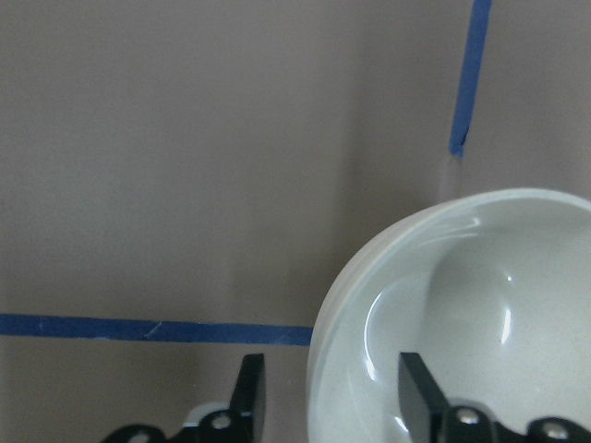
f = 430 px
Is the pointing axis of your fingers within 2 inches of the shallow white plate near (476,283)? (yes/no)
No

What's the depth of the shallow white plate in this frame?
8.7 inches

